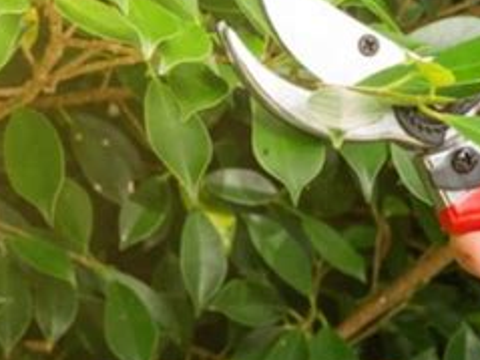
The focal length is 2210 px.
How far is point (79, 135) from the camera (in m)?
0.875
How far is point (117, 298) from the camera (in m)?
0.849
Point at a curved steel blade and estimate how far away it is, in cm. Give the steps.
Pixel: (302, 99)
Opposite edges: (219, 33), (422, 145)
Apparent span = sqrt((422 - 219)^2 + (145 - 33)^2) = 232 px
Physical span: about 7.1 cm
Depth = focal length * physical span / apparent span = 2210 * 7.1 / 232 = 67.6 cm
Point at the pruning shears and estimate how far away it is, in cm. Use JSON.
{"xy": [452, 153], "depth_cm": 74.0}
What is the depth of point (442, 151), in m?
0.736
